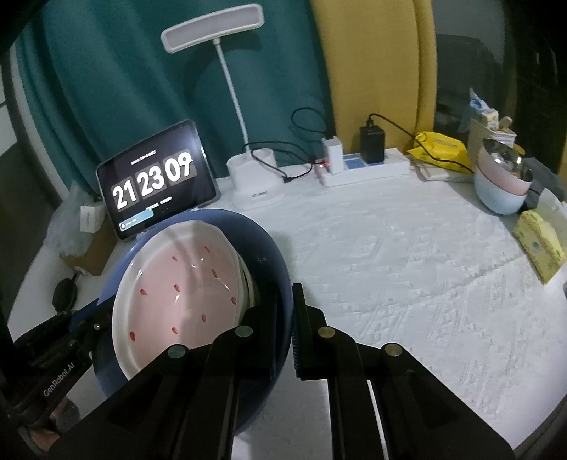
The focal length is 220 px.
Q1. In terms of distance to the camera, which is greater: point <299, 208> or point <138, 314>?
Options: point <299, 208> | point <138, 314>
A1. point <299, 208>

Q2. In terms of distance to the camera, which is greater: point <232, 285> or point <319, 314>?
Options: point <319, 314> | point <232, 285>
A2. point <232, 285>

Q3. In terms of distance to the camera, which is greater: point <263, 355> or point <371, 275>?
Options: point <371, 275> | point <263, 355>
A3. point <371, 275>

Q4. If I'm looking through this camera, how far away is point <99, 275>?
Options: 333 mm | 521 mm
A4. 333 mm

Q5. What distance separates point <138, 314> from point <232, 285>?
Options: 85 mm | 169 mm
A5. 85 mm

